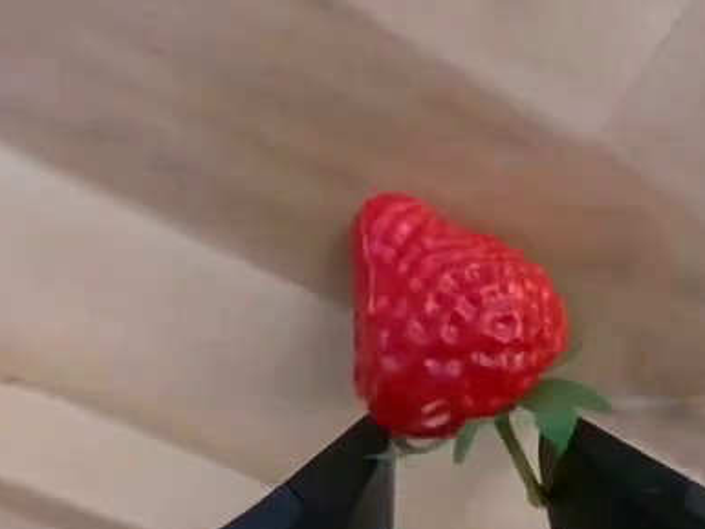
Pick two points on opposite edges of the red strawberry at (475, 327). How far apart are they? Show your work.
Physical size ≈ 3.6 cm
Endpoints: (414, 453), (513, 249)
Apparent size = √((513 − 414)² + (453 − 249)²) = 227 px
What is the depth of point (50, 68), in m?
0.087
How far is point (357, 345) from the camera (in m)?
0.092
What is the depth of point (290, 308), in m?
0.106
